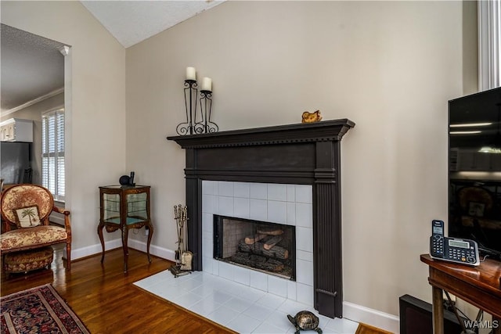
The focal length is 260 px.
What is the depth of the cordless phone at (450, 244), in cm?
116.2
